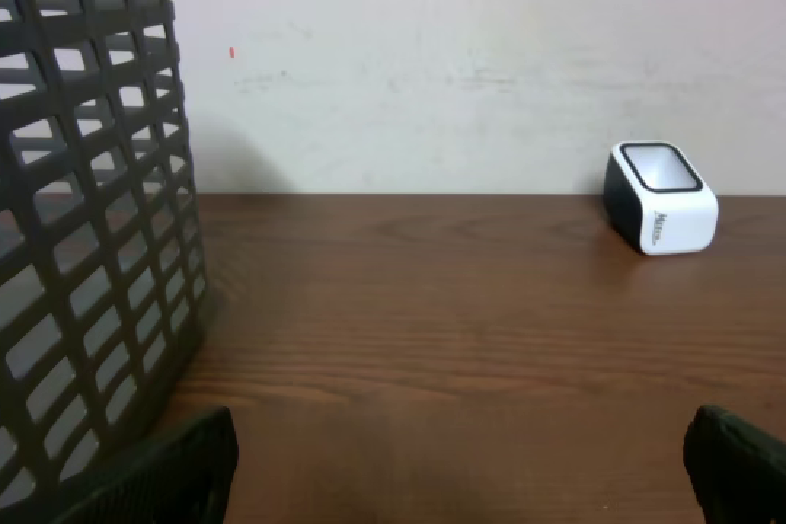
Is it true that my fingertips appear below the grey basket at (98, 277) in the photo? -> Yes.
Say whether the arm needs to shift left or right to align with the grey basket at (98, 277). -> Hmm, left.
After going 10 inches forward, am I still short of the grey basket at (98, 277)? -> no
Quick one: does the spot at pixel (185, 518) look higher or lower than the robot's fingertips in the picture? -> In the picture, the spot at pixel (185, 518) appears lower than the robot's fingertips.
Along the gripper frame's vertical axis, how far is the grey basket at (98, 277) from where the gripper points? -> You'd move 1.3 inches down.
